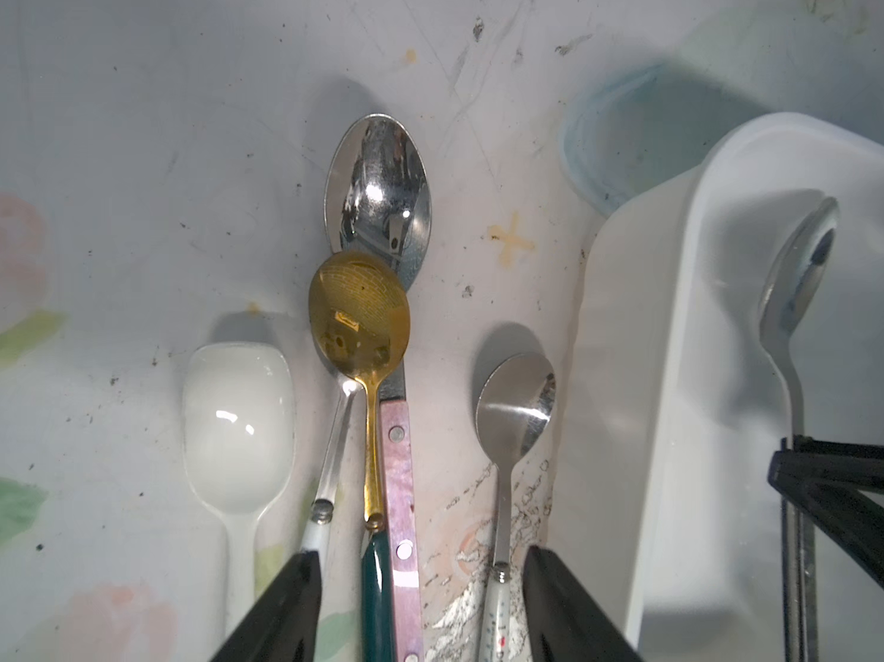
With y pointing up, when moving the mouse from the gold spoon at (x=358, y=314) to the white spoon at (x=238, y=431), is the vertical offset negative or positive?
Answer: Negative.
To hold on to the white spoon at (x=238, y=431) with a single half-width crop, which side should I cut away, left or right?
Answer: Right.
